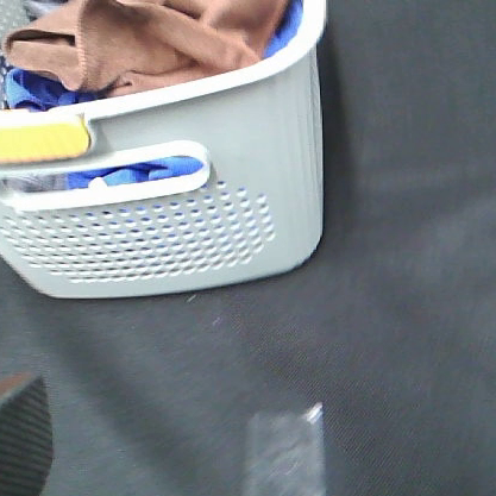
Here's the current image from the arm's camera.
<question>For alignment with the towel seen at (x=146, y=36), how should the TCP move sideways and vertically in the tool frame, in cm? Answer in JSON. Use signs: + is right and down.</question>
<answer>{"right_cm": -9.7, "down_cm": -7.2}</answer>
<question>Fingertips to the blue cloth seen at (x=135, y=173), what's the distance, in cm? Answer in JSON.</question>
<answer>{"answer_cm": 32.4}</answer>
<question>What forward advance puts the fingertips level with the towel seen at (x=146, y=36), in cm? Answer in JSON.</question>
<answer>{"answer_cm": 36.5}</answer>
